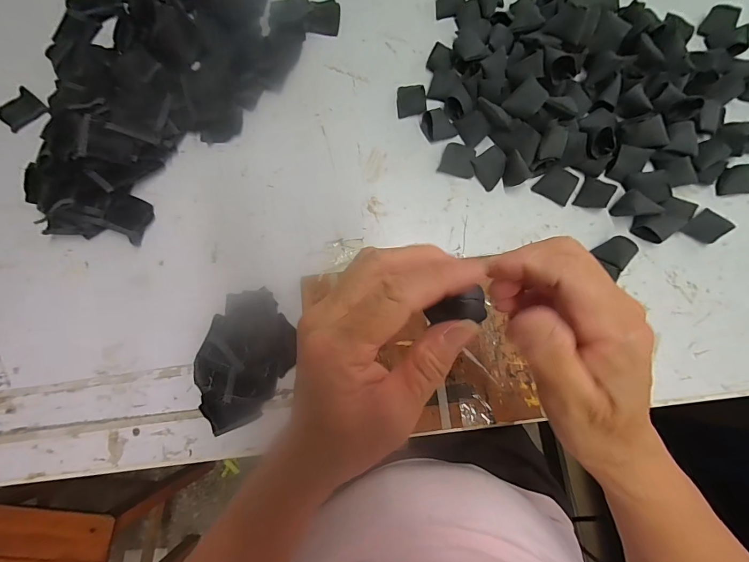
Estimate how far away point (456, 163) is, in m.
0.427
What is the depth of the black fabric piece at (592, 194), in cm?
42.2
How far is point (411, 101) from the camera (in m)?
0.449
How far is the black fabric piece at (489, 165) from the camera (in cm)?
41.5
